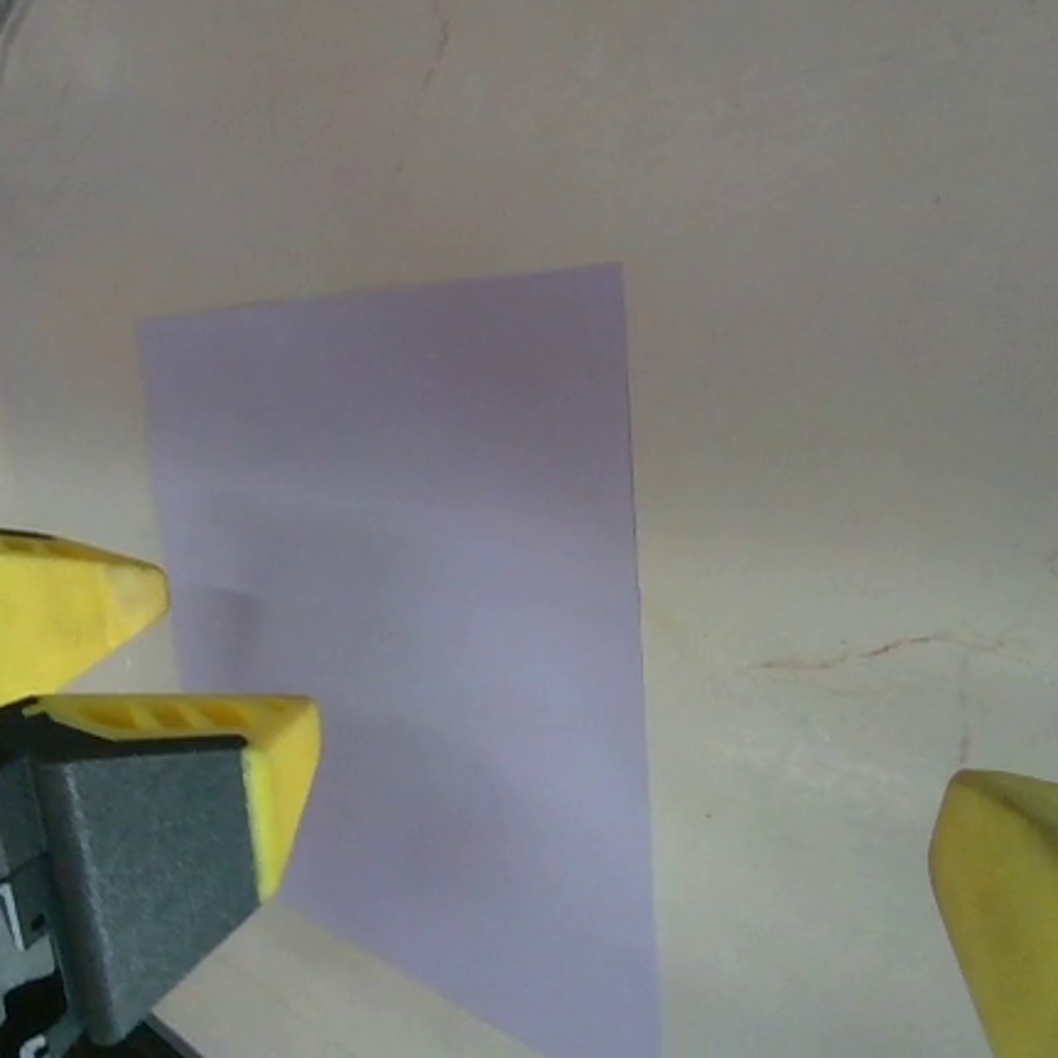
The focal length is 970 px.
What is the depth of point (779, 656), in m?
0.181
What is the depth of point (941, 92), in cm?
14.6
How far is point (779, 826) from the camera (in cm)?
18.6
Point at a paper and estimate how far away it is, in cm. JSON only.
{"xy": [393, 470], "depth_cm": 24.7}
